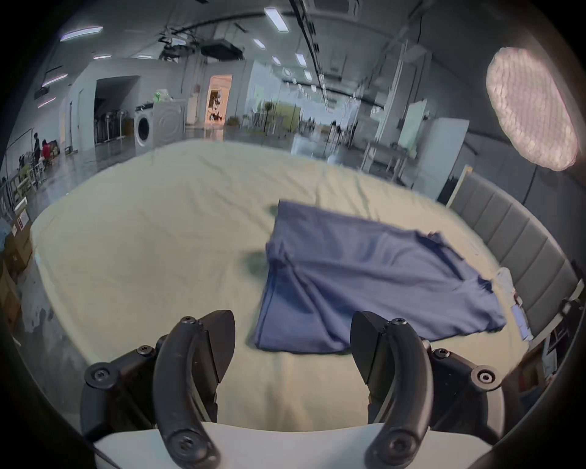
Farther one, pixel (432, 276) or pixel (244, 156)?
pixel (244, 156)
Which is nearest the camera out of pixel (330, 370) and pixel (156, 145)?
pixel (330, 370)
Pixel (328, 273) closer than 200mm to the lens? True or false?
false
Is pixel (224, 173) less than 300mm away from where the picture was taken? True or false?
false
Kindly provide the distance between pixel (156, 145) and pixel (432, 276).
2823mm
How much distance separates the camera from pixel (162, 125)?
1565mm
